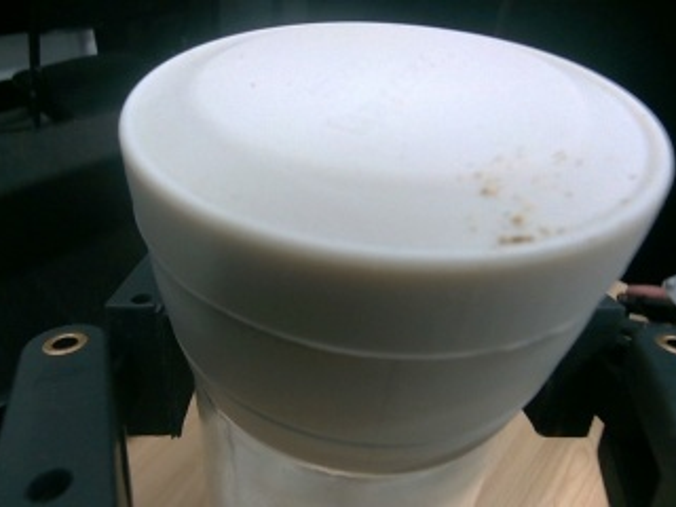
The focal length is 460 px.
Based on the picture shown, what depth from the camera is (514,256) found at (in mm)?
48

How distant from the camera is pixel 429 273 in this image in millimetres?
47

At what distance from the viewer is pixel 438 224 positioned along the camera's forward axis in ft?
0.163

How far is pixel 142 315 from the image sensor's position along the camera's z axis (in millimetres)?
74

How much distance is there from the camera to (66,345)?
70 mm

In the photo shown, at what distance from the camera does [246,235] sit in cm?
4.8

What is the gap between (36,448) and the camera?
0.167ft

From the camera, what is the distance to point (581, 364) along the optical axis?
0.082 meters

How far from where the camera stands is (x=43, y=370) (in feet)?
0.203
